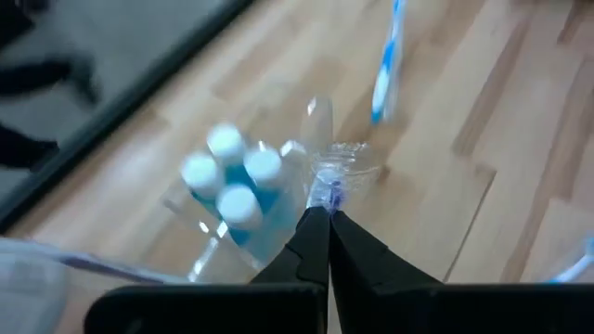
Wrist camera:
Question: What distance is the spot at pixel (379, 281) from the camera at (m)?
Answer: 0.059

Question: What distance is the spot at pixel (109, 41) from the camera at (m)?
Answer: 1.766

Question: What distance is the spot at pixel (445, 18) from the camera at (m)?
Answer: 0.364

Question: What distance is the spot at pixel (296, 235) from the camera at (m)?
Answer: 0.084

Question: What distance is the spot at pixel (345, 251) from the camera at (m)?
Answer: 0.076

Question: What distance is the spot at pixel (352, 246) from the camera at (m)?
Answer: 0.077

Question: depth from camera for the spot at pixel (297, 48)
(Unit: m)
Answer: 0.369

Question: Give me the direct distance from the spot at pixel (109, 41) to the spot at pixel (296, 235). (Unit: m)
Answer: 2.173

